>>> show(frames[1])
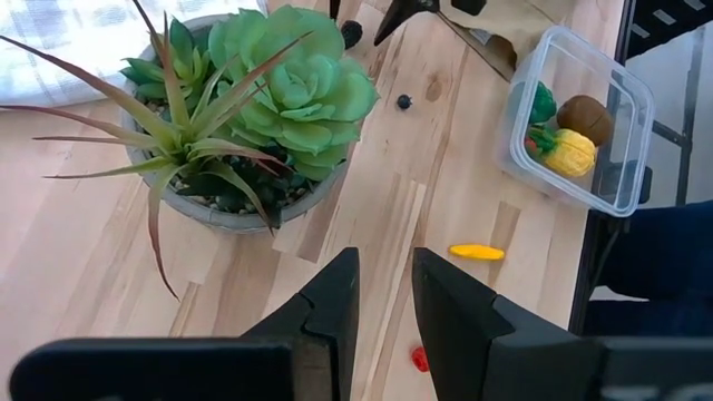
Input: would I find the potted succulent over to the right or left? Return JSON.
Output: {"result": "left"}
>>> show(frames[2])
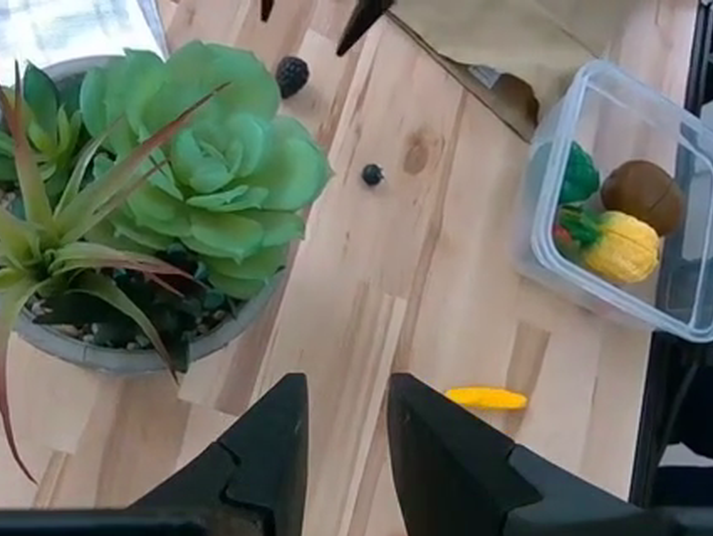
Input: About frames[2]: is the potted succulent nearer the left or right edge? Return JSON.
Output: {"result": "left"}
